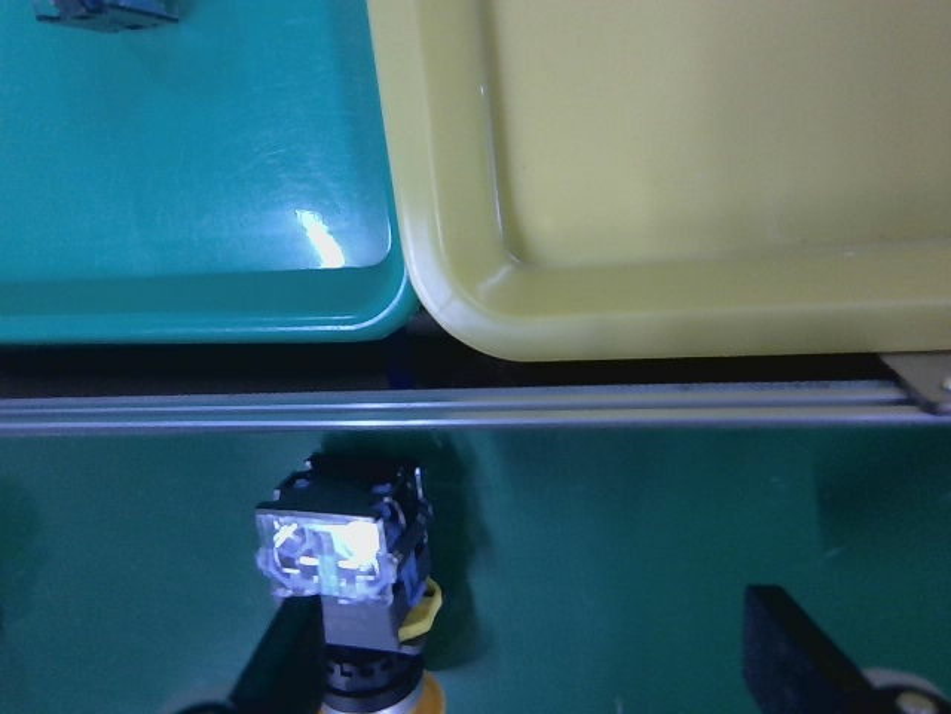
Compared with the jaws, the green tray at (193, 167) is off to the left.
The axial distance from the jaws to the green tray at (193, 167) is 10 centimeters.
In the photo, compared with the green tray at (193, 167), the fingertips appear lower.
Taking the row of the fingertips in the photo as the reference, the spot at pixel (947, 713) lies below it.
